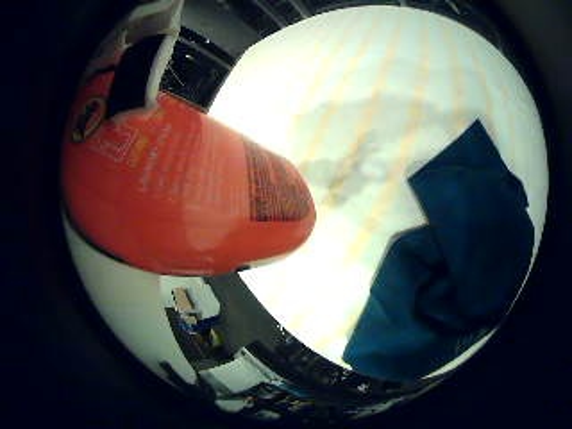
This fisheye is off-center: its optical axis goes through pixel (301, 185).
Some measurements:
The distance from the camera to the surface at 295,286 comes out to 18.1 centimeters.
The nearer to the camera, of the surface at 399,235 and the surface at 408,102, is the surface at 399,235.
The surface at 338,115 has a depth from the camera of 21.2 centimeters.
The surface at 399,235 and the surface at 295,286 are 17.6 centimeters apart.
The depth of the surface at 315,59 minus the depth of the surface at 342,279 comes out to 13.4 centimeters.
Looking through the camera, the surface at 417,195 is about 11.7 centimeters away.
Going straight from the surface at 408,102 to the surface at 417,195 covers 13.9 centimeters.
